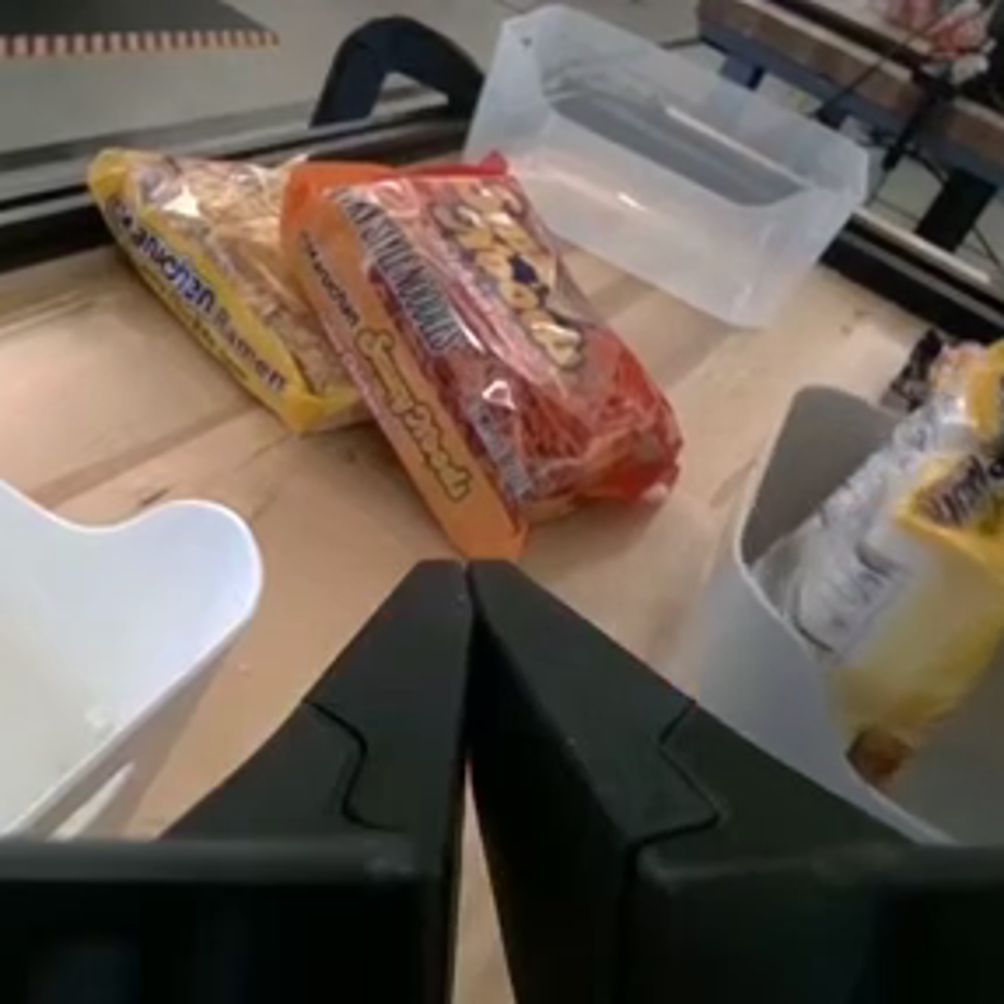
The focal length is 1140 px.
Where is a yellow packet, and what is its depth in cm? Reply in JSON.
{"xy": [190, 211], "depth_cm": 39.2}
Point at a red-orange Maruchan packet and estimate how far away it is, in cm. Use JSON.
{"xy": [508, 390], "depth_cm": 34.4}
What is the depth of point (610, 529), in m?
0.381
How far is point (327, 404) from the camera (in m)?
0.360
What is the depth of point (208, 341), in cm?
37.7
